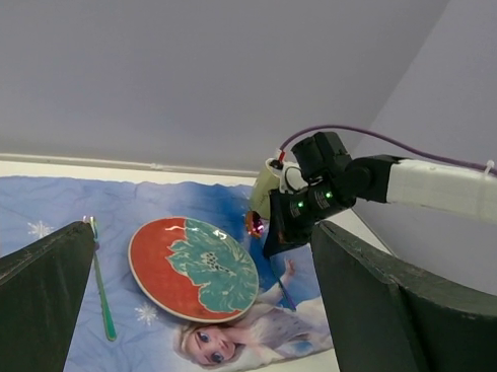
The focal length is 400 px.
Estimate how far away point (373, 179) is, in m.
0.522
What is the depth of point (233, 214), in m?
0.791
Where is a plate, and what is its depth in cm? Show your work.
Location: (193, 270)
Edge pixels: (131, 239), (254, 300)
Span in pixels = sqrt((254 - 131)^2 + (300 - 239)^2) = 137 px
Actual span ≈ 21.2 cm
Distance from the camera = focal length * actual span / span in pixels = 400 * 21.2 / 137 = 61.9 cm
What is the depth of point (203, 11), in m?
0.695
